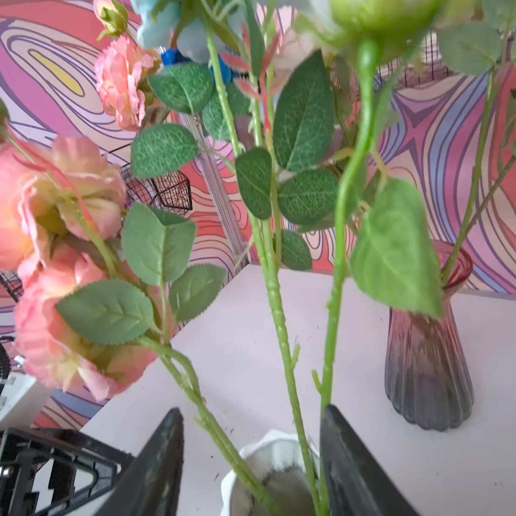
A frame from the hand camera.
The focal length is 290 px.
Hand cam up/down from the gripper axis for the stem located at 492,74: Up
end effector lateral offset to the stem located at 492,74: Right 20.1 centimeters
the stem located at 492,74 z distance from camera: 23.3 centimeters
